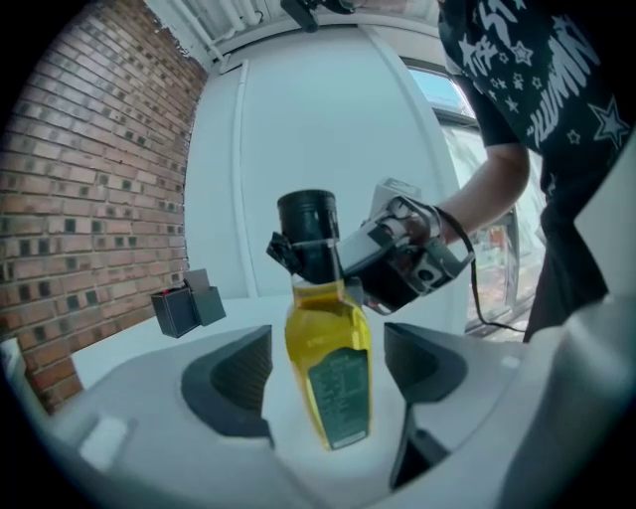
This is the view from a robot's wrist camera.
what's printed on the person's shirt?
it has white stars and lettering on a dark background.
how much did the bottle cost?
can't tell from the photo.
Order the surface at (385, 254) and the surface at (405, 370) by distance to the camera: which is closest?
surface at (405, 370)
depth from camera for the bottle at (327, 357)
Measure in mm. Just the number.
69
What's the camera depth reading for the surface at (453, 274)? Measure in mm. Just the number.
123
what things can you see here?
there's a bottle of yellow liquid with a black cap, gripper jaws, a person holding a metallic device, a white table, some small dark boxes and a brick wall.
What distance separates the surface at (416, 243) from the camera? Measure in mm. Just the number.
151
